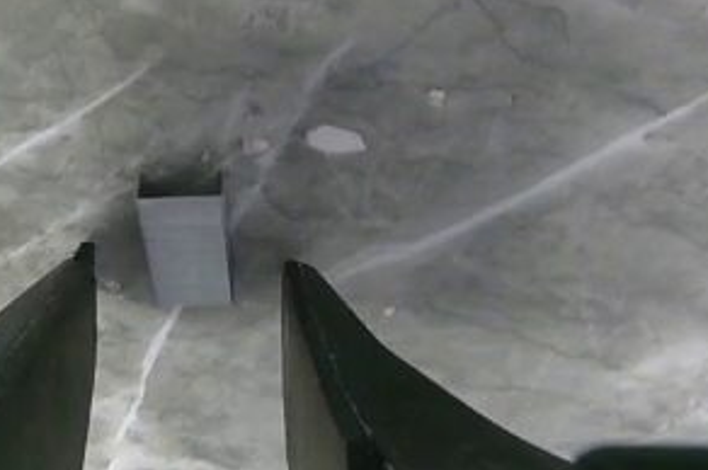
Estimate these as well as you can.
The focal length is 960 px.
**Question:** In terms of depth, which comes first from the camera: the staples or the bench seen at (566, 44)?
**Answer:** the bench

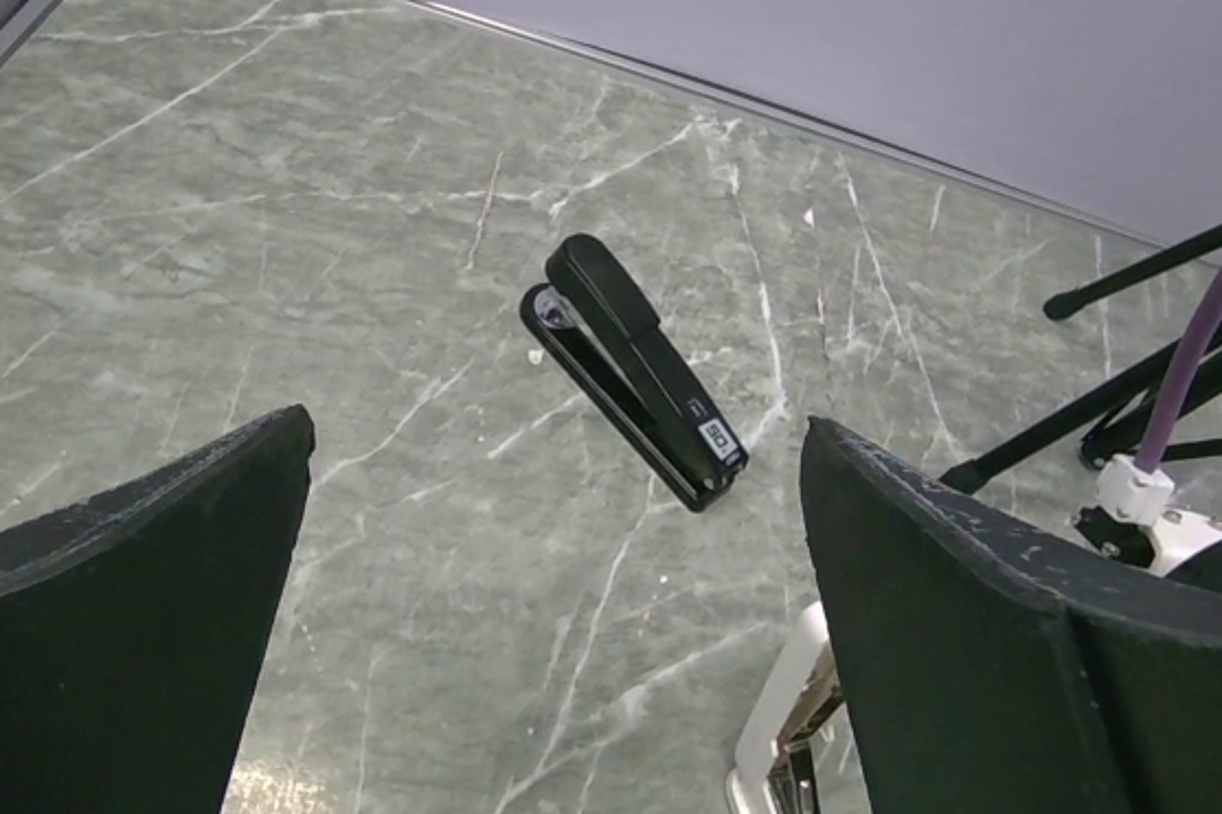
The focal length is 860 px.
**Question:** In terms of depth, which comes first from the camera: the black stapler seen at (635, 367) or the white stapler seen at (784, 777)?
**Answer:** the white stapler

